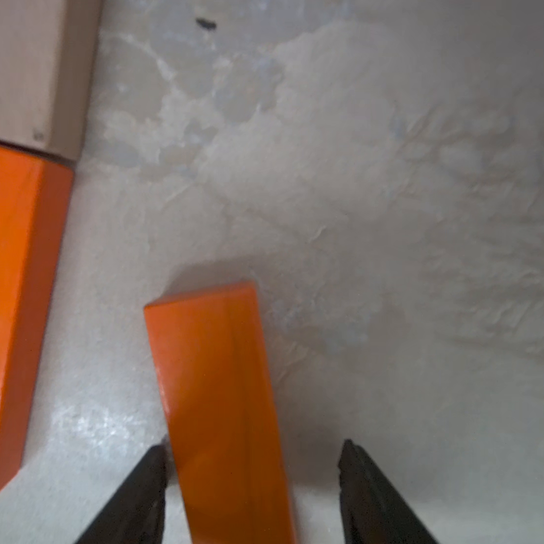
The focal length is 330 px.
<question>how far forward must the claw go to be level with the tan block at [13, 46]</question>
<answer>about 2.8 cm</answer>
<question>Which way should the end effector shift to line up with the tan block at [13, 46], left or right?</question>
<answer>left</answer>
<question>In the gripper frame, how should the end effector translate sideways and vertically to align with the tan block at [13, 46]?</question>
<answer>left: 5.6 cm / up: 10.0 cm</answer>
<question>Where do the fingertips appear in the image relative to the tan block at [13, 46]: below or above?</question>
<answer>below</answer>
